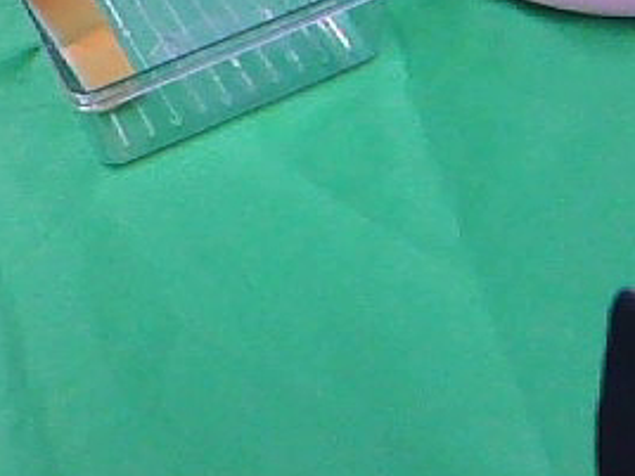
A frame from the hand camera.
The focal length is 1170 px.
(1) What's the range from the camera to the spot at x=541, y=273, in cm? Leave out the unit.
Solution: 41.5
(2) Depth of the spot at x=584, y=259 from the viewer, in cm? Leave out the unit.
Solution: 41.7
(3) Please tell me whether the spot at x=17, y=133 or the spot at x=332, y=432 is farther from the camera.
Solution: spot at x=17, y=133
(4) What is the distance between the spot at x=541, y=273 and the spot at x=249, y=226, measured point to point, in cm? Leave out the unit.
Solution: 10.4
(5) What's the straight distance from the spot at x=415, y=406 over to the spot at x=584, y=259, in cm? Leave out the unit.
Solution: 8.2
